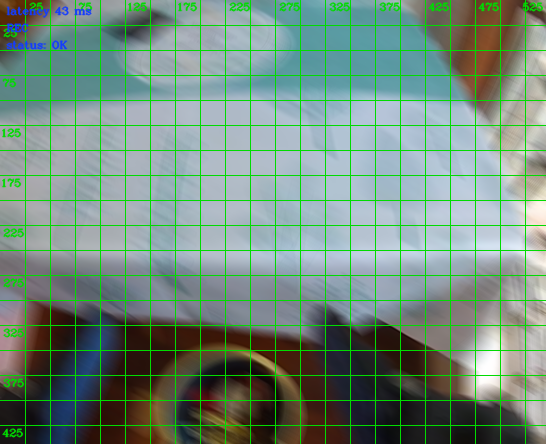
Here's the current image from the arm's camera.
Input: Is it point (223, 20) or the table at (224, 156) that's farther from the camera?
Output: Point (223, 20)
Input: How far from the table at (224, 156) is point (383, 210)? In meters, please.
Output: Roughly 0.140 m
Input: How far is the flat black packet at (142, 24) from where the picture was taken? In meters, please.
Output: Roughly 0.419 m
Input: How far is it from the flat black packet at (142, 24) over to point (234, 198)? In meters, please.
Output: Roughly 0.337 m
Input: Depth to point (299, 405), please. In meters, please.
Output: Roughly 0.785 m
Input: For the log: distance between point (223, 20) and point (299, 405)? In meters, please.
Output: Roughly 0.825 m
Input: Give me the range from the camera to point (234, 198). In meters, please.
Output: Roughly 0.273 m
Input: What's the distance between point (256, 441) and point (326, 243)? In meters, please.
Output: Roughly 0.583 m
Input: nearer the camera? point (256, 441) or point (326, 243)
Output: Point (326, 243)
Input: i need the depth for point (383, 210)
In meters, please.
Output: Roughly 0.269 m
